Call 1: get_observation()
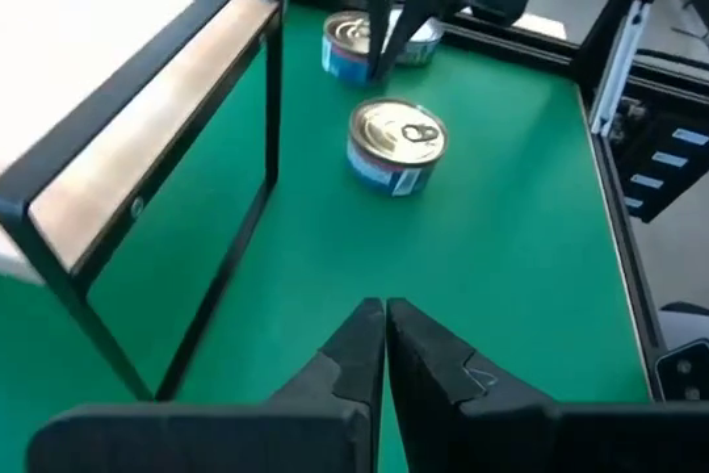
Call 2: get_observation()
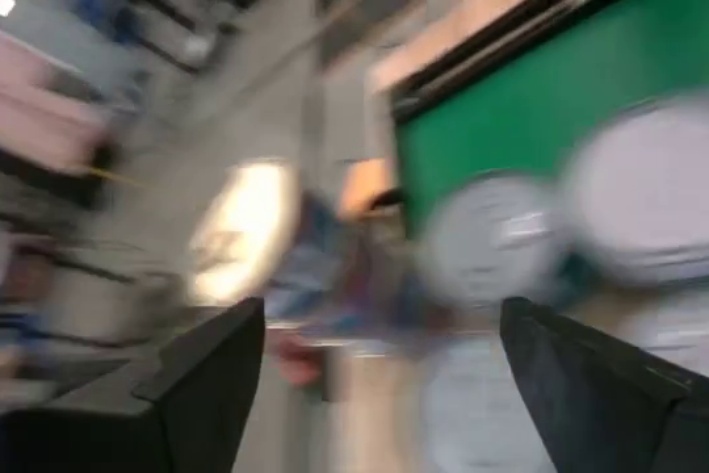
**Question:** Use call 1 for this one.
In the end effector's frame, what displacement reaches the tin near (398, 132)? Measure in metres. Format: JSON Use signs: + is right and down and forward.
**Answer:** {"right_m": 0.033, "down_m": -0.018, "forward_m": 0.275}

